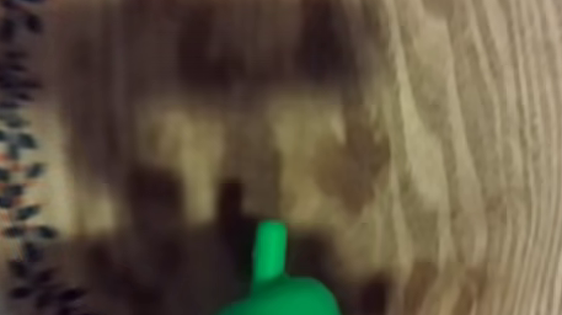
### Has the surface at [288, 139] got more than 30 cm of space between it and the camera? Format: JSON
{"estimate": false}

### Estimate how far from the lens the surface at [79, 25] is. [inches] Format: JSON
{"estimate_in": 6.4}

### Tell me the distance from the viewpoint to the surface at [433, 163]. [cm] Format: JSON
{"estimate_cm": 18.1}

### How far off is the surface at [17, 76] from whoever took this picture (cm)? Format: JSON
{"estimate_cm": 16.2}

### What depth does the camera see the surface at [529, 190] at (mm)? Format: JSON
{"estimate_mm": 185}

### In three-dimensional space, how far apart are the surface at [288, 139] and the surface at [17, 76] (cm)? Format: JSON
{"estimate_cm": 10.8}

